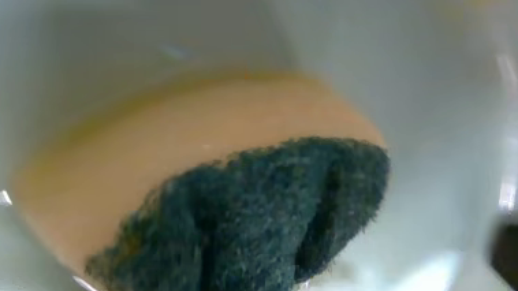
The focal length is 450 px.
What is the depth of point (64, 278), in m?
0.087
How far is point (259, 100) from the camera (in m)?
0.088
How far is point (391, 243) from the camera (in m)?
0.123
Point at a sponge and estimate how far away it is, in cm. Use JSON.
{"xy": [200, 200], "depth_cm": 7.7}
